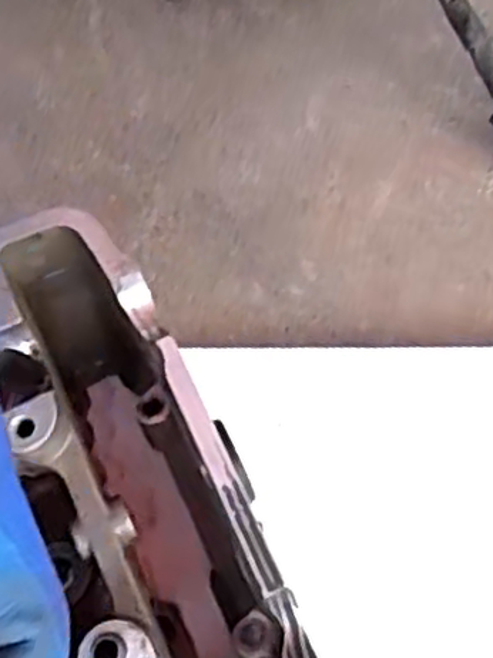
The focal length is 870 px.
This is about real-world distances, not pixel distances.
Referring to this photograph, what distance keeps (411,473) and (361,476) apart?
0.065 ft

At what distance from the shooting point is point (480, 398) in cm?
35.1

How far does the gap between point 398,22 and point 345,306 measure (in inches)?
6.16

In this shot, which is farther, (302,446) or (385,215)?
(385,215)

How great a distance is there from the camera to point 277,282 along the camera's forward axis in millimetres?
381

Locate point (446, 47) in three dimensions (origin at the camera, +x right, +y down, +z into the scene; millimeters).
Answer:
(99, -138, 407)

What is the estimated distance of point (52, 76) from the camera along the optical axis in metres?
0.408

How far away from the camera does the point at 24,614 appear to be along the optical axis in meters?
0.166

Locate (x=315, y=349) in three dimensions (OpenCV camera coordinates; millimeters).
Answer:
(29, 8, 359)

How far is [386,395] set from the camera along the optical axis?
353 mm

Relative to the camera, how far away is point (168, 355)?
0.831ft

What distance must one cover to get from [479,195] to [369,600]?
0.179m

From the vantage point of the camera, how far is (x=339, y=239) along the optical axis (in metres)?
0.387

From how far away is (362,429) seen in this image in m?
0.352

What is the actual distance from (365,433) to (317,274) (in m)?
0.074

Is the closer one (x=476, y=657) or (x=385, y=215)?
(x=476, y=657)

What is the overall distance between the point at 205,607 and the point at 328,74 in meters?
0.244

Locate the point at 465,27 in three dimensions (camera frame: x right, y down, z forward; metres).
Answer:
(0.098, -0.135, 0.370)

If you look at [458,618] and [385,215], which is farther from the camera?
[385,215]

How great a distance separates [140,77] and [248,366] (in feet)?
0.506

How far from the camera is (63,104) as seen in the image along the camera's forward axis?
0.403 meters
